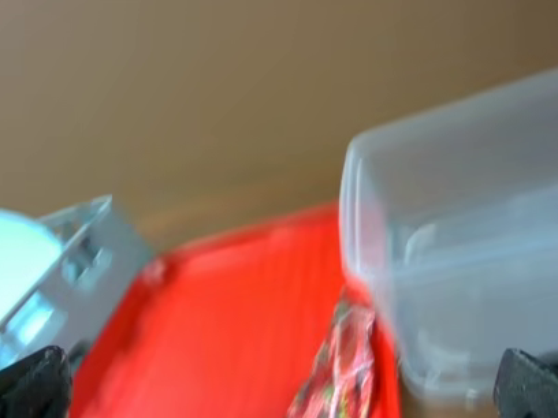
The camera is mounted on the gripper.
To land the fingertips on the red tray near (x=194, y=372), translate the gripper 3 inches to the left, 8 inches down and 8 inches forward.
